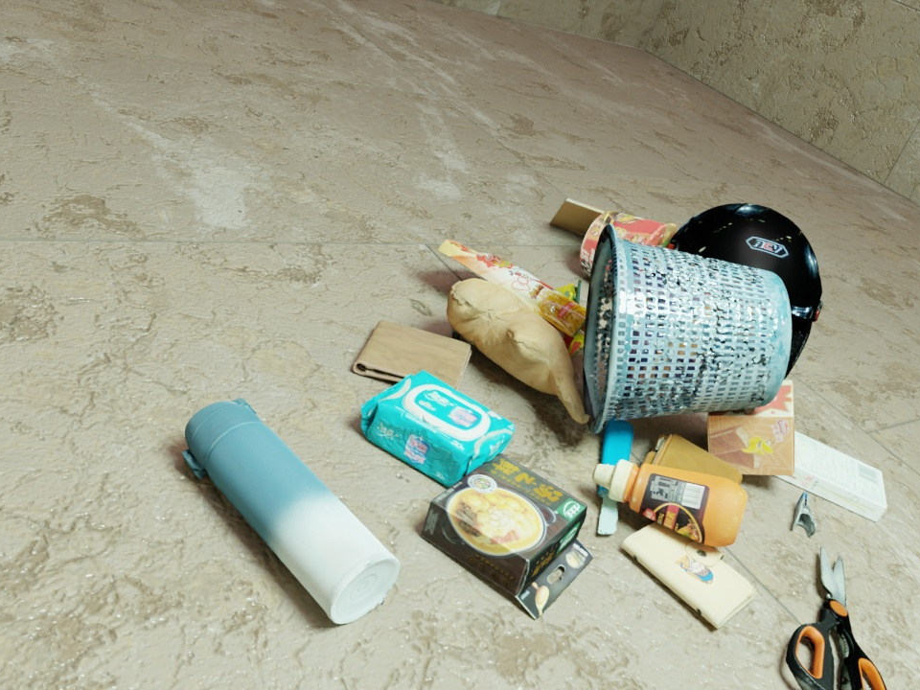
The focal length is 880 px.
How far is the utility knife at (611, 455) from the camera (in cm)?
92.6
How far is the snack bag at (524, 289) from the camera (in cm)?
113.1
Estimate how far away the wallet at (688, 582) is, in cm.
83.5
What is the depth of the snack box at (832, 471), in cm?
107.5
